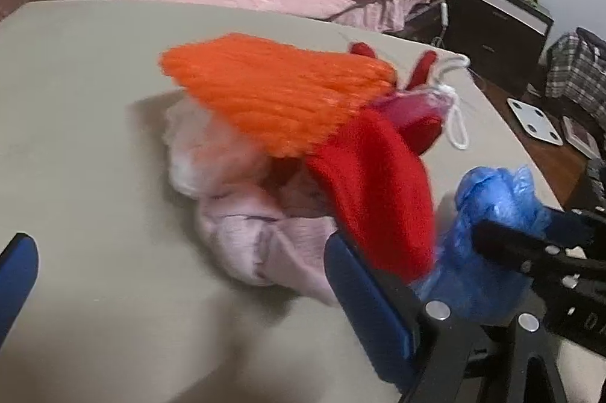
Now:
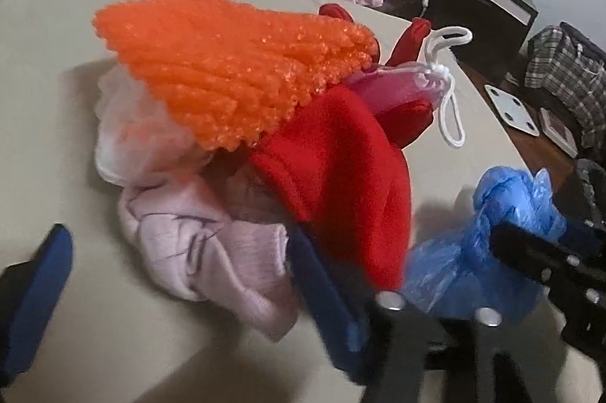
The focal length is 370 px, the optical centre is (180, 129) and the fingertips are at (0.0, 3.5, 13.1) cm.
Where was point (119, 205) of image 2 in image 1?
[197, 212]
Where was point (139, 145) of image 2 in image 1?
[210, 163]
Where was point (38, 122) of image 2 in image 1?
[113, 149]
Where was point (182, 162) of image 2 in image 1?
[245, 175]
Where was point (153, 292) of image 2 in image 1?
[225, 282]
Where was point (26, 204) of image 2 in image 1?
[112, 217]
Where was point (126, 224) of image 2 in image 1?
[203, 227]
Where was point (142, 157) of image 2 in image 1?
[214, 173]
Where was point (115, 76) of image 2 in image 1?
[181, 108]
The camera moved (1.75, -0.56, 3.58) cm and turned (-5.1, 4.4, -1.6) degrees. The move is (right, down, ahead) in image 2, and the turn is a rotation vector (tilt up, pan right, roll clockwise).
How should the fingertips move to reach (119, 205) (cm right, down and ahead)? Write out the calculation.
In image 1: (197, 212)
Lens distortion: small
Corrected for the turn = (197, 212) rotated by (5.1, -4.4, 1.6) degrees = (167, 178)
Shift in x = 167 − 119 = 48 px
Pixels from centre = 167 − 180 = -13 px
Depth = (focal length × move right − pixels from centre × move ahead) ÷ shift = (370 × 1.75 − (-13) × 3.58) ÷ 48 = (647.5 − (-46.54)) ÷ 48 = 694.04 ÷ 48 = 14.5 cm
Right of the camera = (x − centre x) × depth ÷ focal length = (119 − 180) × 14.5 ÷ 370 = -2.4 cm
Down from the camera = (y − centre y) × depth ÷ focal length = (205 − 129) × 14.5 ÷ 370 = 3.0 cm
From the fingertips = (right, down, depth) − fingertips = (-2.4, 3.0, 14.5) − (0.0, 3.5, 13.1) = (-2.4, -0.5, 1.4) cm
Between the fingers? no
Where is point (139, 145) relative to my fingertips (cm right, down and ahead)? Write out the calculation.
In image 1: (210, 163)
Lens distortion: small
Corrected for the turn = (210, 163) rotated by (5.1, -4.4, 1.6) degrees = (181, 130)
Shift in x = 181 − 139 = 42 px
Pixels from centre = 181 − 180 = 1 px
Depth = (focal length × move right − pixels from centre × move ahead) ÷ shift = (370 × 1.75 − 1 × 3.58) ÷ 42 = (647.5 − 3.58) ÷ 42 = 643.92 ÷ 42 = 15.3 cm
Right of the camera = (x − centre x) × depth ÷ focal length = (139 − 180) × 15.3 ÷ 370 = -1.7 cm
Down from the camera = (y − centre y) × depth ÷ focal length = (145 − 129) × 15.3 ÷ 370 = 0.7 cm
From the fingertips = (right, down, depth) − fingertips = (-1.7, 0.7, 15.3) − (0.0, 3.5, 13.1) = (-1.7, -2.8, 2.2) cm
Between the fingers? no
